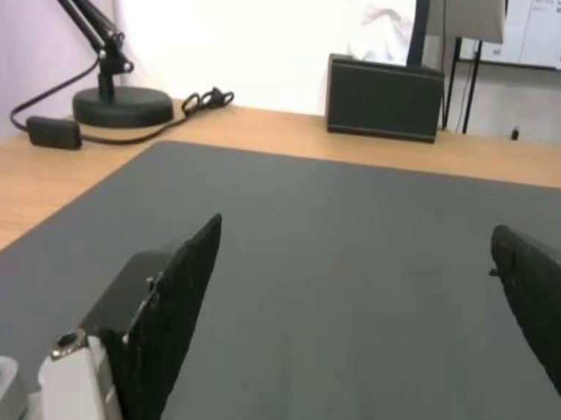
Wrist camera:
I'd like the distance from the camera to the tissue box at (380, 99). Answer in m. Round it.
0.63 meters, roughly.
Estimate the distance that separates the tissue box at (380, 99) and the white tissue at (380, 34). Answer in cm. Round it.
Around 10 centimeters, point to point.
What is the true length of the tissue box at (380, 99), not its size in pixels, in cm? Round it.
Estimated 20 centimeters.
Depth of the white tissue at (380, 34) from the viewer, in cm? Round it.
65 centimeters, roughly.
